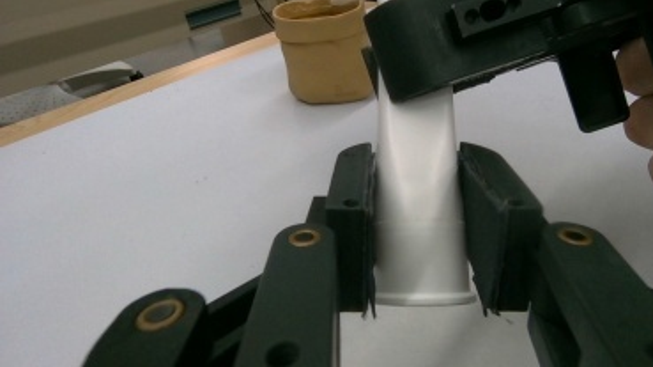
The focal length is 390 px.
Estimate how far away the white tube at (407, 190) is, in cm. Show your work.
Physical span ≈ 1.9 cm
Edge pixels: (377, 190), (459, 190)
Span in the image = 459 − 377 = 82 px
Depth = focal length × physical span ÷ span in the image = 390 × 1.9 ÷ 82 = 9.0 cm
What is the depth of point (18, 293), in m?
0.203
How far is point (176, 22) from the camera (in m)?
1.354
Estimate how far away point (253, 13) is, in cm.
151.4
